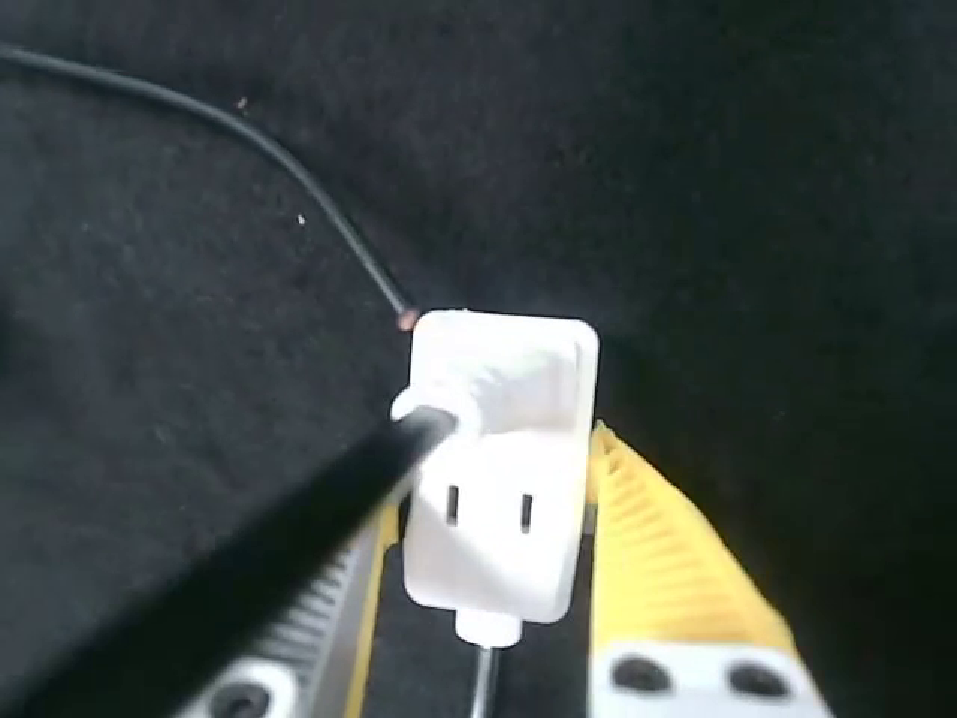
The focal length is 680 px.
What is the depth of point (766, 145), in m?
0.13
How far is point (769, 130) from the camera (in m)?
0.13
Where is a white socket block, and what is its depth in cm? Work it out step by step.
Pixel: (494, 531)
Edges: (471, 643), (502, 316)
Apparent span = √((502 - 471)² + (643 - 316)²) = 328 px
Real span ≈ 5.4 cm
Distance = focal length · real span / apparent span = 680 · 5.4 / 328 = 11.2 cm
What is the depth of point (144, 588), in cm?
13.7
